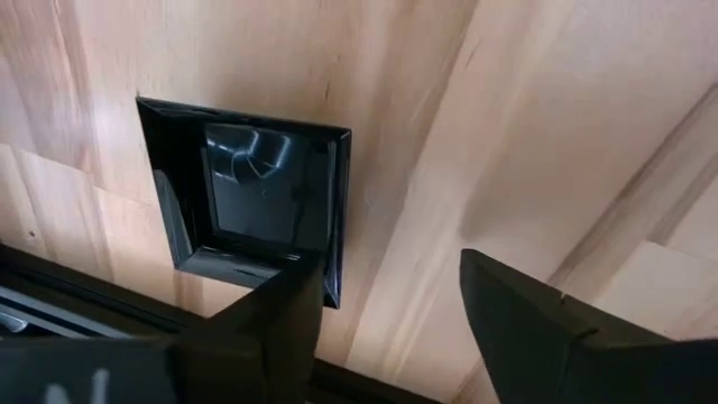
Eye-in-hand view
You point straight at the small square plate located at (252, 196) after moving 44 mm to the left and 19 mm up.
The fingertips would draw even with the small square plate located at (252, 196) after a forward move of 10 mm.
